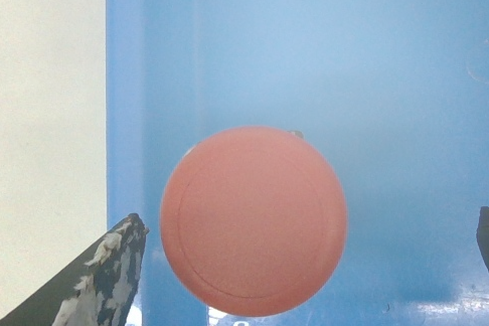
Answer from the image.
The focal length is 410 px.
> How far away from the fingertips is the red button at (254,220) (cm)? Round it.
approximately 2 cm
